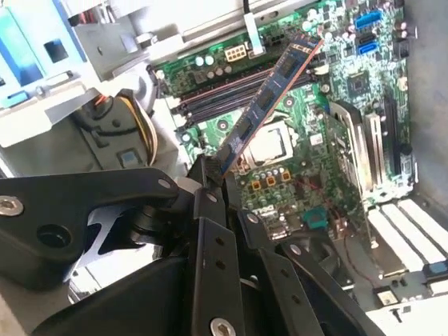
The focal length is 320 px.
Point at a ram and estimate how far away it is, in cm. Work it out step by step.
Pixel: (267, 99)
Endpoints: (220, 164), (311, 36)
Size in the image = sqrt((311 - 220)**2 + (164 - 36)**2) = 157 px
Physical size ~ 6.9 cm
Distance from the camera = focal length * physical size / size in the image = 320 * 6.9 / 157 = 14.1 cm
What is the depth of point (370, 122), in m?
0.33
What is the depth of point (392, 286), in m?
0.29
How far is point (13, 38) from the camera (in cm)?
17.7
